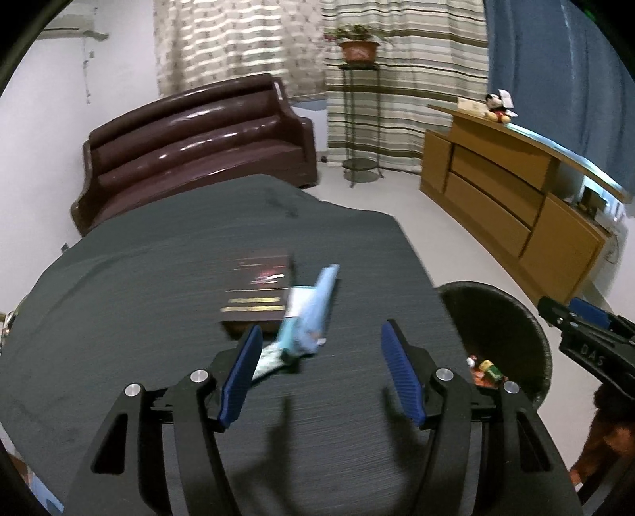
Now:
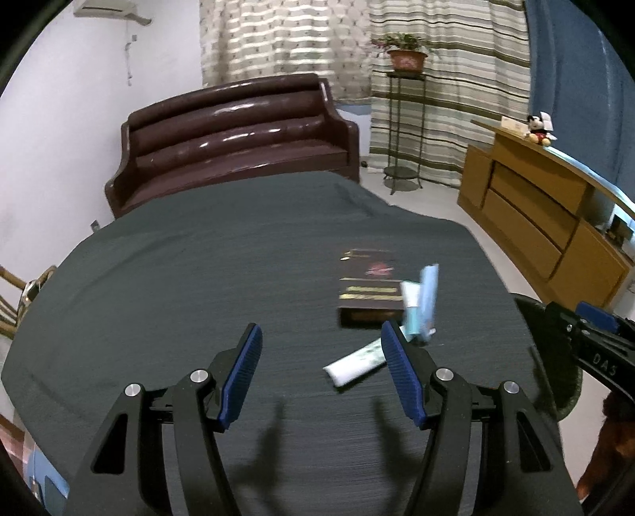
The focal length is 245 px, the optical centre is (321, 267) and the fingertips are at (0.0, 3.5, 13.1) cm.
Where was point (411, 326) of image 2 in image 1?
[285, 339]
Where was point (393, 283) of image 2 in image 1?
[277, 292]
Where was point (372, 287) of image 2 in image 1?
[254, 298]
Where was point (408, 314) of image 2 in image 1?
[285, 325]
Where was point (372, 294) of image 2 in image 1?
[253, 305]
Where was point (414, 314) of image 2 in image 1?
[290, 325]
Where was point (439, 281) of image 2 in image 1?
[344, 282]
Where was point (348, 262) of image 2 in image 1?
[237, 273]
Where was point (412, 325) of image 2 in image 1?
[285, 338]
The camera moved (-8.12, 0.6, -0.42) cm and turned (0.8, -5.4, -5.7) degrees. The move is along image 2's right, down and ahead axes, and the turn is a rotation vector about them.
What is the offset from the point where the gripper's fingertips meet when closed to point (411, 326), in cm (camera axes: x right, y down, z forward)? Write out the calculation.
Match in image 1: (285, 339)
Lens distortion: too large to triangulate
Depth by eye ≈ 16.8 cm
Right of the camera ≈ 6.7 cm
Down from the camera ≈ 4.4 cm
Offset = (right, down, depth) - fingertips = (6.7, 4.4, 16.8) - (0.0, 3.5, 13.1) = (6.7, 0.9, 3.7) cm
Between the fingers? no
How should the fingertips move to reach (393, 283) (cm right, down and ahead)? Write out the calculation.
Match in image 1: (277, 292)
Lens distortion: small
Corrected for the turn = (277, 292) rotated by (-0.8, 5.4, 5.7) degrees = (298, 292)
Parallax in x = 298 - 393 = -95 px
Pixels from centre = 298 - 321 = -23 px
Depth = (focal length × move right - pixels from centre × move ahead) / parallax = (245 × (-8.12) - (-23) × (-0.42)) / (-95) = (-1989.4 - 9.66) / (-95) = -1999.06 / (-95) = 21.0 cm
Right of the camera ≈ 6.5 cm
Down from the camera ≈ 1.5 cm
Offset = (right, down, depth) - fingertips = (6.5, 1.5, 21.0) - (0.0, 3.5, 13.1) = (6.5, -2.0, 7.9) cm
Between the fingers? no
